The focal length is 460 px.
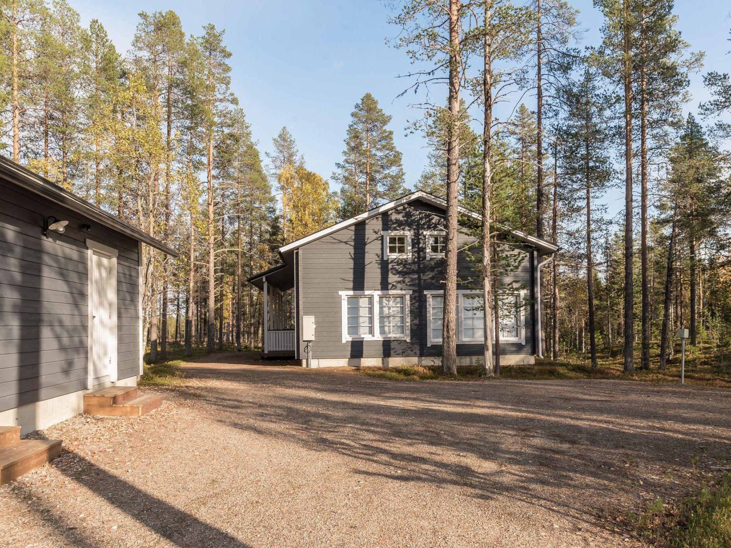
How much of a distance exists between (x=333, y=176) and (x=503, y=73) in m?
20.9

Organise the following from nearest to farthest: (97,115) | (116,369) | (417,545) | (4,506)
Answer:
(417,545)
(4,506)
(116,369)
(97,115)

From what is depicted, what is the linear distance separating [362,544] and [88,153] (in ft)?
60.2

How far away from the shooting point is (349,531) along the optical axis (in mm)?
3441

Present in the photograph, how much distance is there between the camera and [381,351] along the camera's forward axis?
1619 cm

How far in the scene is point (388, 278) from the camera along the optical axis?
1639 cm

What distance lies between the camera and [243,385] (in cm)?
1082

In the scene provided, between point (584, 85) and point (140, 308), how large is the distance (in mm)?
18827

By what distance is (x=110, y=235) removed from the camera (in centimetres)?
857

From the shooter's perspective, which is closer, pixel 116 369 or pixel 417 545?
pixel 417 545

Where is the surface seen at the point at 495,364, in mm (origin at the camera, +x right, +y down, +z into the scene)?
(4366, 3025, 15453)

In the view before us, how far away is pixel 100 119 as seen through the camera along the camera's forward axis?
1580 centimetres

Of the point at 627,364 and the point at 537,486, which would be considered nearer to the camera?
the point at 537,486

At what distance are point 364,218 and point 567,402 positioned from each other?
956 cm

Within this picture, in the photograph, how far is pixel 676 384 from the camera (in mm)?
12742

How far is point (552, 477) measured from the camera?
4.49 metres

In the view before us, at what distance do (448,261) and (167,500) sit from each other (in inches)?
422

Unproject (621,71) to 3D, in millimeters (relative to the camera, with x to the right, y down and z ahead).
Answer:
(9398, -7423, 16875)

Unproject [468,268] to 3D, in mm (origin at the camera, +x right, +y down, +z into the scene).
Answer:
(3720, -199, 16578)

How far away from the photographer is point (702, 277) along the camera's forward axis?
104 ft

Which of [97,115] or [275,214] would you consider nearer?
[97,115]

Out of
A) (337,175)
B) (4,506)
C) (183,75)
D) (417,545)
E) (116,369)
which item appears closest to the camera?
(417,545)

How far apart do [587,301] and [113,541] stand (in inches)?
1702
